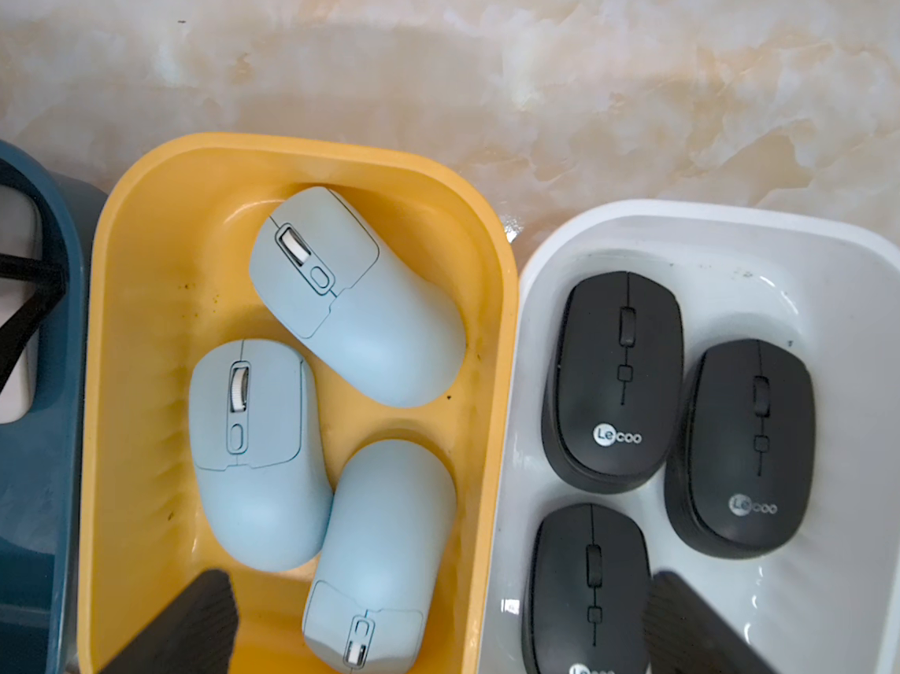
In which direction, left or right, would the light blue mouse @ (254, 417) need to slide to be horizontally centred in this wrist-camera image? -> right
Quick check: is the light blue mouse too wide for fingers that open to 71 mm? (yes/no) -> no
